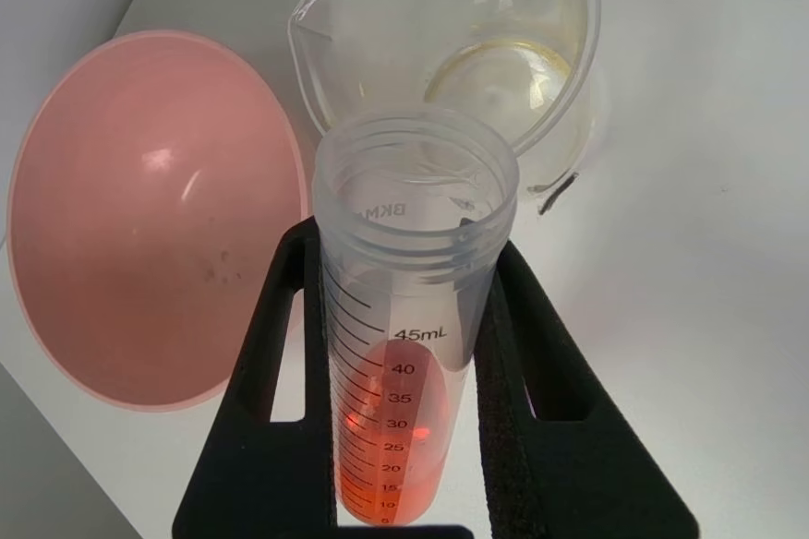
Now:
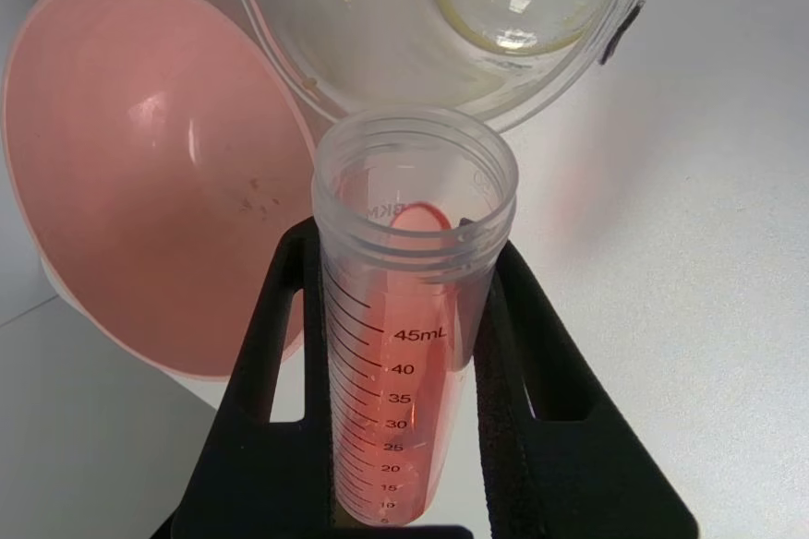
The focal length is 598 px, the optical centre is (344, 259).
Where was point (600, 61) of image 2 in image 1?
[540, 211]
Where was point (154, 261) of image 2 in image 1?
[110, 299]
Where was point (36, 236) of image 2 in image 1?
[11, 239]
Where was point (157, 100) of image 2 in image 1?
[169, 152]
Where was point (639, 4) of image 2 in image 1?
[574, 175]
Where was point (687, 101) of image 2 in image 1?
[603, 255]
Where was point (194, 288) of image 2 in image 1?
[140, 332]
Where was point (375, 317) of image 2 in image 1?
moved
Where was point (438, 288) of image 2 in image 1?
moved
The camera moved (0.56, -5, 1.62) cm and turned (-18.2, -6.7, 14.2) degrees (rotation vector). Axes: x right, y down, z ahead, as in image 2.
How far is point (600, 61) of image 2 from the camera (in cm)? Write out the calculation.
Same point in image 1: (540, 211)
Lens distortion: small
Without the rotation = (540, 211) rotated by (18.2, 6.7, -14.2) degrees = (598, -64)
Shift in y = -64 − 61 = -125 px
Pixels from centre = -64 − 259 = -323 px
Depth = (focal length × move down − pixels from centre × move ahead) / shift = (598 × (-5) − (-323) × 1.62) / (-125) = (-2990 − (-523.26)) / (-125) = -2466.74 / (-125) = 19.7 cm
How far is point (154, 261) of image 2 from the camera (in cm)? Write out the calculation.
Same point in image 1: (110, 299)
Lens distortion: small
Without the rotation = (110, 299) rotated by (18.2, 6.7, -14.2) degrees = (178, 157)
Shift in y = 157 − 261 = -104 px
Pixels from centre = 157 − 259 = -102 px
Depth = (focal length × move down − pixels from centre × move ahead) / shift = (598 × (-5) − (-102) × 1.62) / (-104) = (-2990 − (-165.24)) / (-104) = -2824.76 / (-104) = 27.2 cm
